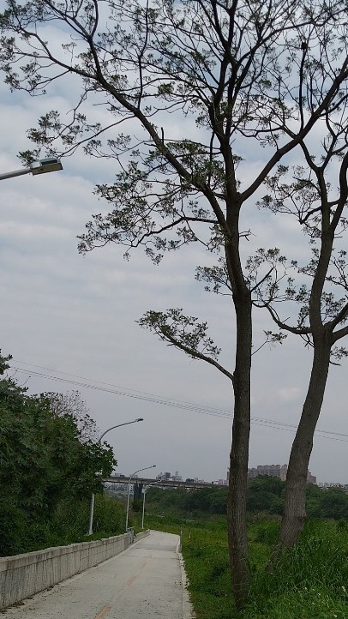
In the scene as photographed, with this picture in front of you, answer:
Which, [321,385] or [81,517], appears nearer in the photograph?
[321,385]

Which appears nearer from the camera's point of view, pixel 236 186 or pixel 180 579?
pixel 236 186

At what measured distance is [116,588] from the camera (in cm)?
2201

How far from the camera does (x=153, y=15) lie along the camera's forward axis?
49.8ft

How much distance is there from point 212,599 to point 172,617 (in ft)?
7.51

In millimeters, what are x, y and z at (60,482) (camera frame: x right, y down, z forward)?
(-3371, 5136, 23587)

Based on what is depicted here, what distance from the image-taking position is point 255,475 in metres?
59.8

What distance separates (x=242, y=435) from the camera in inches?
572

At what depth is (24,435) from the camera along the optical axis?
54.4 feet

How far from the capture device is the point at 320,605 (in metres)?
9.69

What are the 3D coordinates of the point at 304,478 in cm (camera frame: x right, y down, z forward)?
(245, 318, 1482)

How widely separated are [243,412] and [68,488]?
13.1m

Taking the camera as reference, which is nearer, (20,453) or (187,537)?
(20,453)

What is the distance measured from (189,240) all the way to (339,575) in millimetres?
7169

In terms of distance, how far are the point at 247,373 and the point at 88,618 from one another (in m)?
5.50

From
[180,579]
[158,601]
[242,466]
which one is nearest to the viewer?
[242,466]

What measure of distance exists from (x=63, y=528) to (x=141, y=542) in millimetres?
31203

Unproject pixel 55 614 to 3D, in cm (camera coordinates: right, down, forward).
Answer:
(-227, 582, 1507)

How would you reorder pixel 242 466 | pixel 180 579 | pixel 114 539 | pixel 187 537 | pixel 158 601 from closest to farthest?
pixel 242 466
pixel 158 601
pixel 180 579
pixel 114 539
pixel 187 537

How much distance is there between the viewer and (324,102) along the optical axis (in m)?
15.6

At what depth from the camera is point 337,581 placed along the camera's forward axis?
1180cm

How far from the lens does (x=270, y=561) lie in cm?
1375

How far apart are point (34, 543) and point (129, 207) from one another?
11029 millimetres
